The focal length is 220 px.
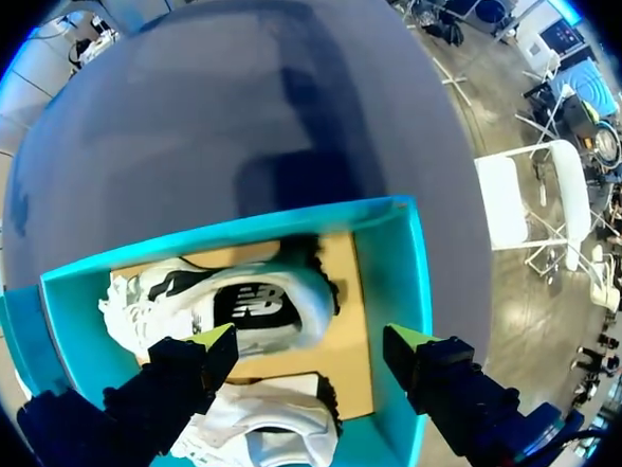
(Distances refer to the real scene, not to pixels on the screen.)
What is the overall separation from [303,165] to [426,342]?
234mm

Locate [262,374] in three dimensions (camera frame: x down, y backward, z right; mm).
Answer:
(182, -244, -63)

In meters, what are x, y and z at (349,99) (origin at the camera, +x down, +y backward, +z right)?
(-0.191, -0.273, 0.054)

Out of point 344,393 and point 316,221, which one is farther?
point 344,393

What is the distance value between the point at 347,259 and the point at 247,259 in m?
0.116

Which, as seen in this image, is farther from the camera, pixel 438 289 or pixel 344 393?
pixel 438 289

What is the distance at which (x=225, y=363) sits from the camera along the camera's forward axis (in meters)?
0.087

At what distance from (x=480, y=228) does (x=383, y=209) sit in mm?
274

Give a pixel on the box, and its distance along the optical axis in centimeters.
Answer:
(410, 268), 13.1 centimeters

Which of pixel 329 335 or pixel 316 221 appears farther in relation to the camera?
pixel 329 335

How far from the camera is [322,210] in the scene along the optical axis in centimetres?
12.1

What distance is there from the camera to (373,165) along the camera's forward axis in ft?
0.885

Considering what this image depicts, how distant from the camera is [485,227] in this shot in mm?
283

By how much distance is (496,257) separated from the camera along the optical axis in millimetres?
1117

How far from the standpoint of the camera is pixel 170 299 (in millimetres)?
155

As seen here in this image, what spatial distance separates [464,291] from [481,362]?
17.7cm

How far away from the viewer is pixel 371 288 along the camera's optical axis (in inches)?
8.57

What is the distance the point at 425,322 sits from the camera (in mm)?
122
